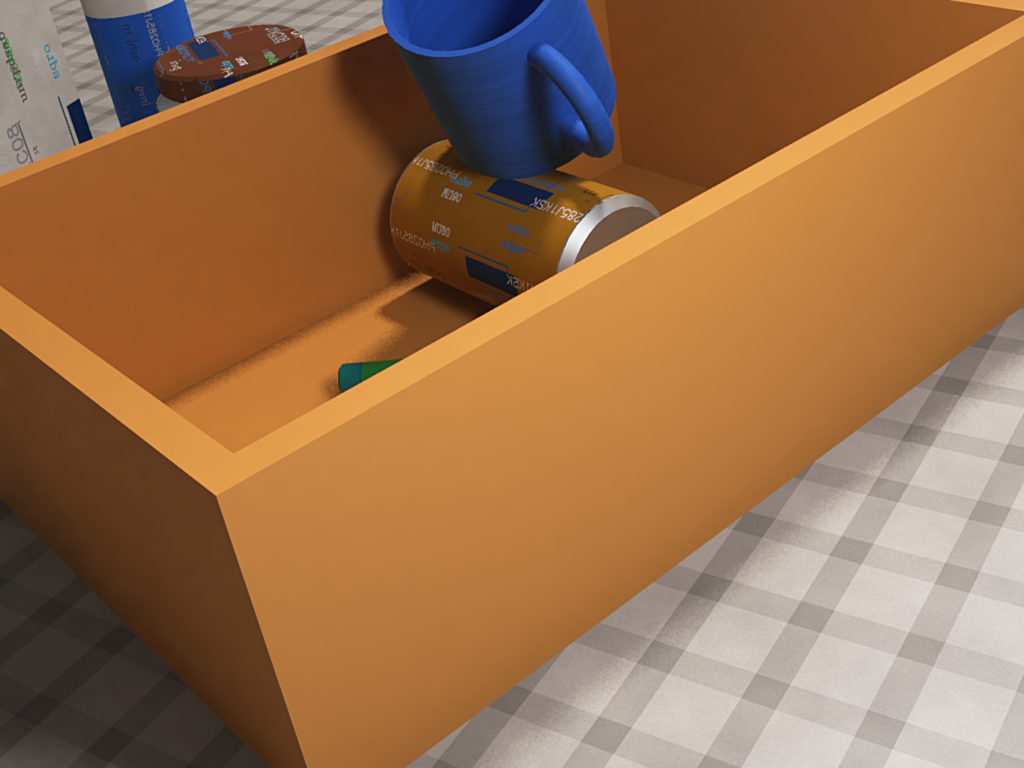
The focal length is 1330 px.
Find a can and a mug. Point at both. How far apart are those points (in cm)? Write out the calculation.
Can: at (503, 224), depth ~ 56.1 cm
Mug: at (509, 79), depth ~ 52.2 cm
Gap across the image ~ 5.2 cm
Depth gap = 56.1 - 52.2 = 3.9 cm
Straight-line distance = sqrt(gap across the image**2 + depth gap**2) = sqrt(5.2**2 + 3.9**2) = 6.5 cm
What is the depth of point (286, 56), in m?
0.687
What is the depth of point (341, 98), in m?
0.599
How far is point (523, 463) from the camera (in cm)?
38.5
